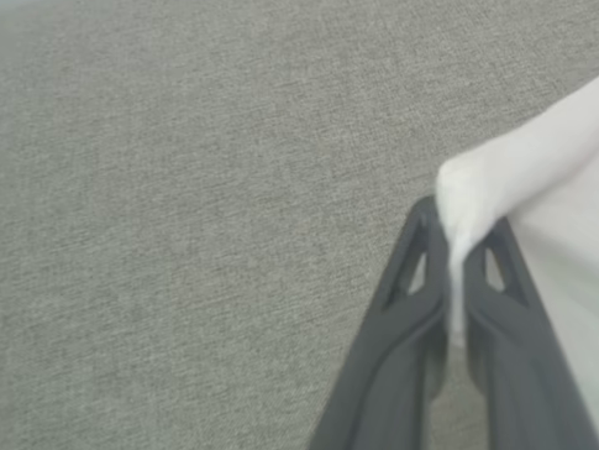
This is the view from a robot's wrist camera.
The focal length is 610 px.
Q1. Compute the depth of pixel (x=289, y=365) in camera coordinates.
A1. 8.1 in

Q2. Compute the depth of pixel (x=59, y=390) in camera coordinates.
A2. 8.9 in

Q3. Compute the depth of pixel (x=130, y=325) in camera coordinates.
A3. 9.1 in

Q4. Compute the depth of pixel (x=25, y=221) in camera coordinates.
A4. 10.6 in

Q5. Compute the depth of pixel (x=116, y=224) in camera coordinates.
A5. 10.1 in

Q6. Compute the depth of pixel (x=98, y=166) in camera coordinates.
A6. 10.9 in

